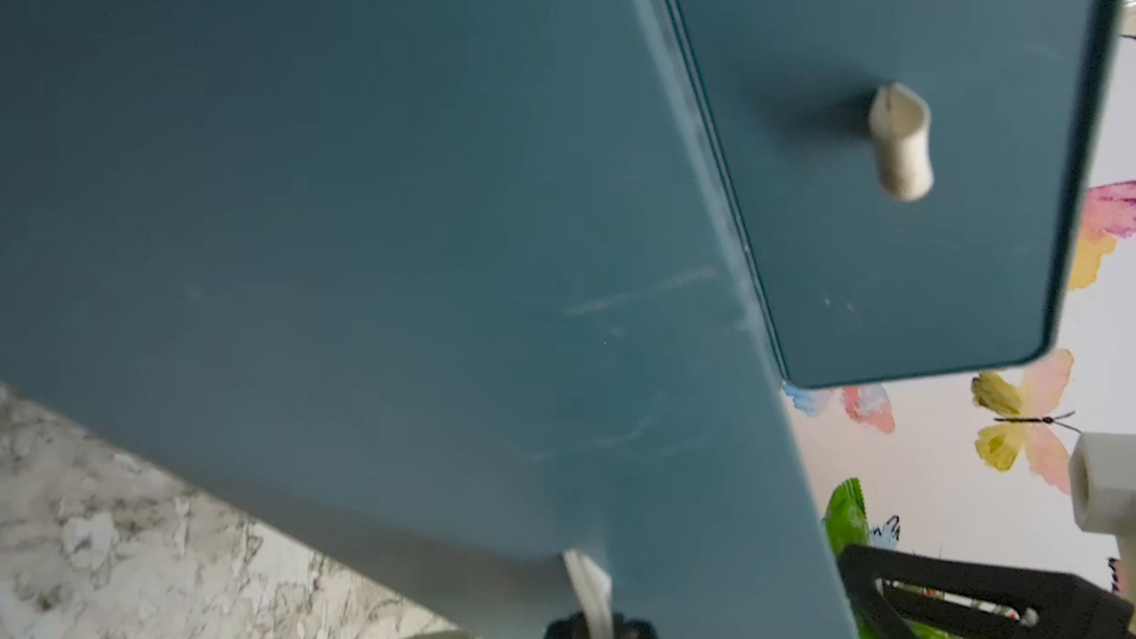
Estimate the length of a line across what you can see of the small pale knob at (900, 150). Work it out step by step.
Physical size: about 2.1 cm
Opposite edges: (897, 83), (903, 202)
Apparent size = sqrt((903 - 897)^2 + (202 - 83)^2) = 119 px
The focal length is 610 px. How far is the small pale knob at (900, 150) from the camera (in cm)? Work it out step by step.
Depth = focal length * physical size / apparent size = 610 * 2.1 / 119 = 10.8 cm
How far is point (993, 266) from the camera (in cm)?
15.4
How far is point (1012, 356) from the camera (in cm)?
18.0
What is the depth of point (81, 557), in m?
0.14
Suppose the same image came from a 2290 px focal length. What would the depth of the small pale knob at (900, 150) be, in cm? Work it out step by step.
Depth = focal length * physical size / apparent size = 2290 * 2.1 / 119 = 40.4 cm
